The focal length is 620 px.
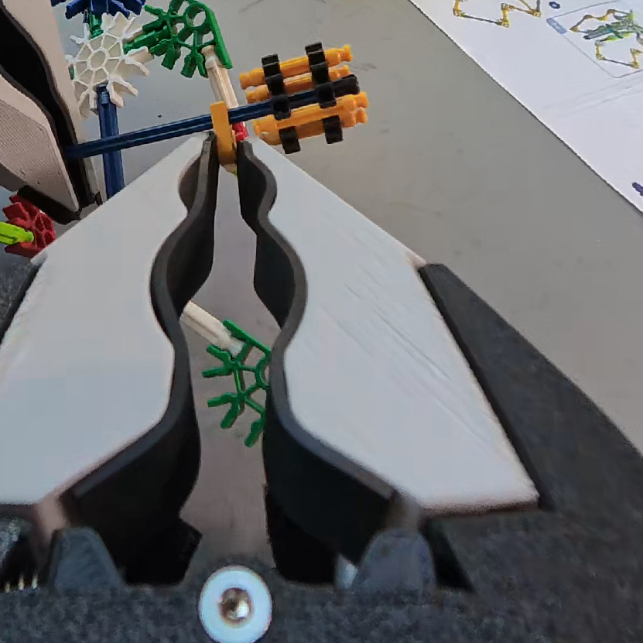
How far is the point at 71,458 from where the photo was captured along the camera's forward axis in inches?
2.69

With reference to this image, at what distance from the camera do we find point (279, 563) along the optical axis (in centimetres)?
18.3

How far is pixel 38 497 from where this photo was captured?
0.065 metres

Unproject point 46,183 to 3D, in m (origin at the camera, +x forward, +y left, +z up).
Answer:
(0.137, 0.066, 0.033)

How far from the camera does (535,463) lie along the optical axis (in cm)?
7.6

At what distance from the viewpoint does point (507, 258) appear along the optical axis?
26.0 centimetres

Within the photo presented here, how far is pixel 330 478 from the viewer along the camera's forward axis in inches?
2.89

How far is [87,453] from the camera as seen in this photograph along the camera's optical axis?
0.226 ft

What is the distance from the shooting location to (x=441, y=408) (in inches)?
3.13

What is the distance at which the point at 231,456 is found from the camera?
0.634 feet

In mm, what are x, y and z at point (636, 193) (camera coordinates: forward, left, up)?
(299, -139, 62)
